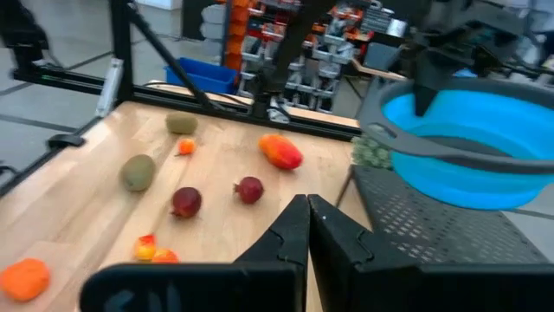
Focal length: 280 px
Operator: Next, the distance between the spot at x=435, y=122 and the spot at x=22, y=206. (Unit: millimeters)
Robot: 586
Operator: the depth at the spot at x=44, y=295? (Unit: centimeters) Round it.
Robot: 31
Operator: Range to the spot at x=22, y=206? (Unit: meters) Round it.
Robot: 0.40
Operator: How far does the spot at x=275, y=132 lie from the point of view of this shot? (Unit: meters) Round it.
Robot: 0.77
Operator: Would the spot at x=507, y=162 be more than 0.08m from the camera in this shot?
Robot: yep
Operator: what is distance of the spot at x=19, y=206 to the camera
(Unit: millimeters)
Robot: 402
